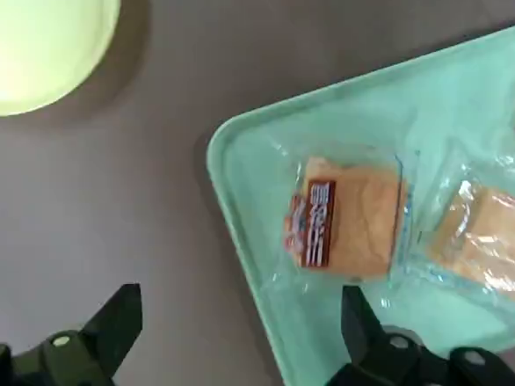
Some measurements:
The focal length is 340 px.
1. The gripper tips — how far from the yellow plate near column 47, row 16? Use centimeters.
The gap is 24.4 centimeters.
